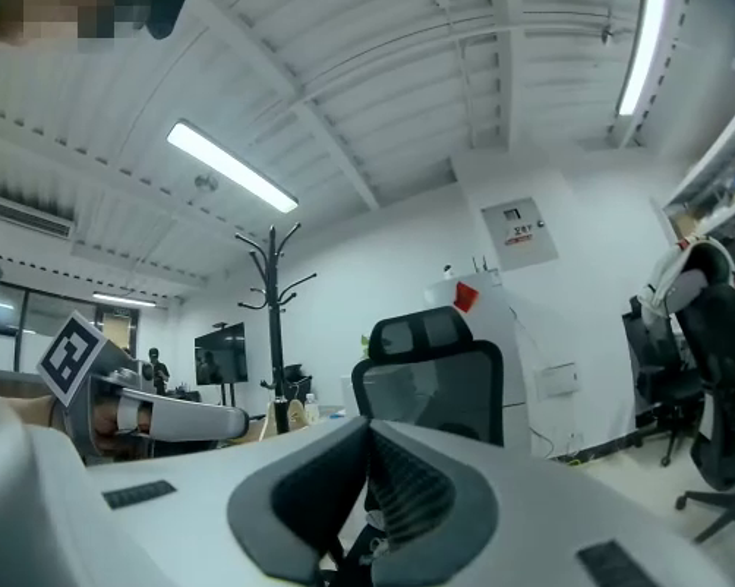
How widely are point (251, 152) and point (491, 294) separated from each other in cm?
215.9

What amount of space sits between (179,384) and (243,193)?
393.1cm

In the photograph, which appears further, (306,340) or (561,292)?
(306,340)

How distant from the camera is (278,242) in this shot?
300.3 cm

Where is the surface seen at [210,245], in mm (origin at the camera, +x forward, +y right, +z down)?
(2671, -2170, -699)

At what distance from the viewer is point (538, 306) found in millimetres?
1359

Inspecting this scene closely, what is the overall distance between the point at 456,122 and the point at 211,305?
4.148 metres

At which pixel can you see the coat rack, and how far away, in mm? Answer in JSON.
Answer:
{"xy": [273, 319], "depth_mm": 835}

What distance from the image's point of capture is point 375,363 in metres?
0.762

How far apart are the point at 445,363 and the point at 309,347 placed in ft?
6.139

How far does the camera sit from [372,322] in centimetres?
208.0

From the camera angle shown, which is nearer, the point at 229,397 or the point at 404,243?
the point at 404,243

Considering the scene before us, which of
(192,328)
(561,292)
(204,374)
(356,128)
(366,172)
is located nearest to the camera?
(561,292)

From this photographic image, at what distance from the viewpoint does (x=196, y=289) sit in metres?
3.468

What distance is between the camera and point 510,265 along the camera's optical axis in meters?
1.505

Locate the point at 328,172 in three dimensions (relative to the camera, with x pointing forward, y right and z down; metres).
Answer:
(2.005, -0.372, -1.183)

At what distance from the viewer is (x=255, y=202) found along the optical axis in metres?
2.197

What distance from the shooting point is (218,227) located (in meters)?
2.267
